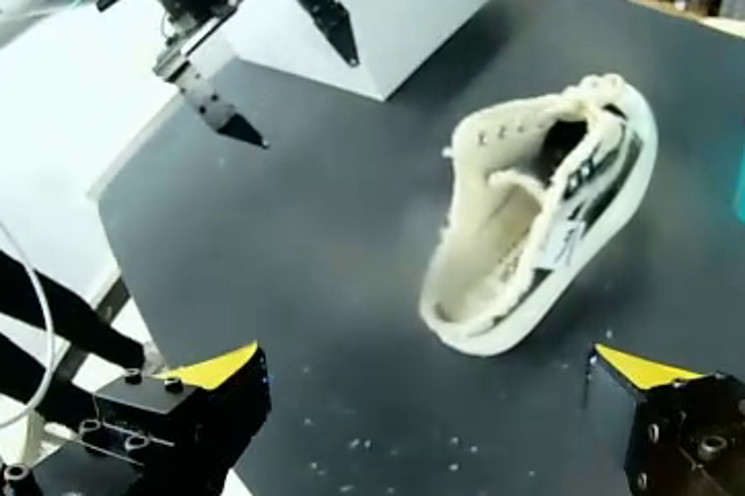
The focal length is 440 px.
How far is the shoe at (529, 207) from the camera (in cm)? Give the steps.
Physical size ≈ 12.5 cm
Endpoints: (454, 140), (589, 260)
Size in pixels = sqrt((589 - 454)^2 + (260 - 140)^2) = 181 px
Distance from the camera = focal length * physical size / size in pixels = 440 * 12.5 / 181 = 30.4 cm
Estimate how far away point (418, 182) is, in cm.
40.8
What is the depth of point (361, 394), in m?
0.30
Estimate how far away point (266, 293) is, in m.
0.38
